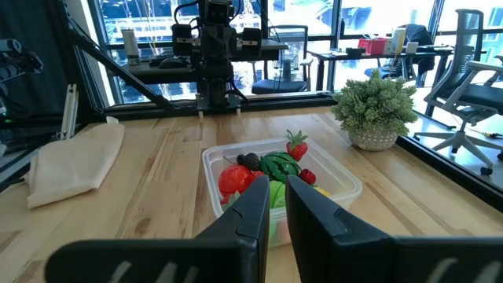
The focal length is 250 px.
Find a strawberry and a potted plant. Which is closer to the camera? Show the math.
Strawberry: at (295, 145), depth: about 40.3 cm
Potted plant: at (372, 109), depth: about 47.3 cm
Compare the depths: 40.3 < 47.3
Answer: strawberry
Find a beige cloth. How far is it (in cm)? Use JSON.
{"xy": [72, 162], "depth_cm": 50.9}
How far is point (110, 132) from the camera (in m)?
0.63
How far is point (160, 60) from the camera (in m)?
1.19
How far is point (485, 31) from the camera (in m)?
2.09
